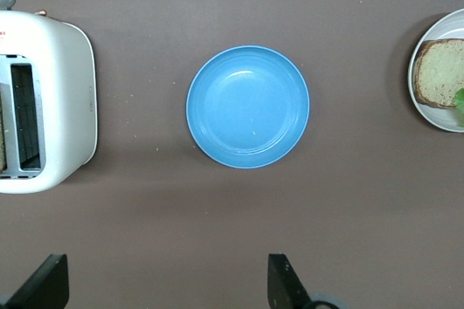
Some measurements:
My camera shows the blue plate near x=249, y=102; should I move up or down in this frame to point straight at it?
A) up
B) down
A
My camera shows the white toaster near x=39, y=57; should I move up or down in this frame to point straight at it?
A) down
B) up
B
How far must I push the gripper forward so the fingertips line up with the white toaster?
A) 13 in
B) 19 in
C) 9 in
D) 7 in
C
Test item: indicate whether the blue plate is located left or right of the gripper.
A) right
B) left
A
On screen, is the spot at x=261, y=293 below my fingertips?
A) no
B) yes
B
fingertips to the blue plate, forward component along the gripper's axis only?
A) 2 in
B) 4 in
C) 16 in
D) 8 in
C
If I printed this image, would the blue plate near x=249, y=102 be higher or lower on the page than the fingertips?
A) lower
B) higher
B
